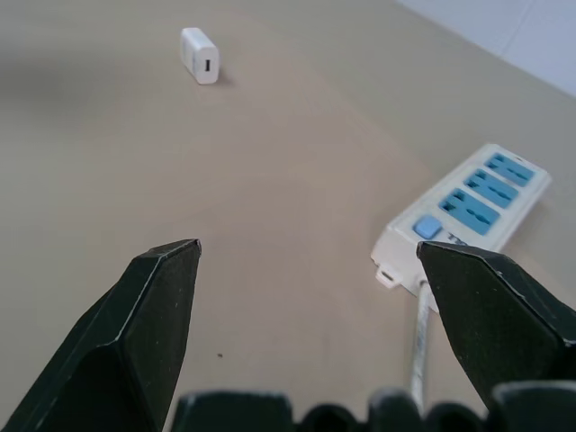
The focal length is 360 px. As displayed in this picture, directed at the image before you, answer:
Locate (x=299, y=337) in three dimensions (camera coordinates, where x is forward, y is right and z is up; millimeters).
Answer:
(203, 9, -69)

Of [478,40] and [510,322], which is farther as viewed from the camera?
[478,40]

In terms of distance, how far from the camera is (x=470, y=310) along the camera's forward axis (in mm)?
80

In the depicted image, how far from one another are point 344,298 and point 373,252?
38 millimetres

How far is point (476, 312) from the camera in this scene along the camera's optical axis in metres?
0.078

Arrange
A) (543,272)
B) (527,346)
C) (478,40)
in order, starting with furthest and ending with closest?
1. (478,40)
2. (543,272)
3. (527,346)

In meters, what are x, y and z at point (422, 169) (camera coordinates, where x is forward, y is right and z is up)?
(0.333, 0.130, 0.043)

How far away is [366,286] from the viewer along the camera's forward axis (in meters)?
0.239

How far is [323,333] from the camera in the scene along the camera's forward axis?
0.208 meters

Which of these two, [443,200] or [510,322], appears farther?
[443,200]

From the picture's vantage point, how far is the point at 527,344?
6.4 cm

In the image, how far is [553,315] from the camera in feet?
0.202

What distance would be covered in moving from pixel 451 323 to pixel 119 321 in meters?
0.076

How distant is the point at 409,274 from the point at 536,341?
168 mm

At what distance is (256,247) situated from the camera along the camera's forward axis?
240mm

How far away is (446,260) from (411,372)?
0.455 feet

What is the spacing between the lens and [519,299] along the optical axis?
2.59 inches

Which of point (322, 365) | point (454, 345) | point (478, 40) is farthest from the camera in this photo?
point (478, 40)

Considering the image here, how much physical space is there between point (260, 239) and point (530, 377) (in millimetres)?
193

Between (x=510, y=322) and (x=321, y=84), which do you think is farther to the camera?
(x=321, y=84)

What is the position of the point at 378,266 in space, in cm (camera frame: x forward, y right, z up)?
(24.5, 6.5, -3.5)

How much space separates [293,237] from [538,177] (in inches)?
8.18

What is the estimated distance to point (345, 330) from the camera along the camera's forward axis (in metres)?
0.213
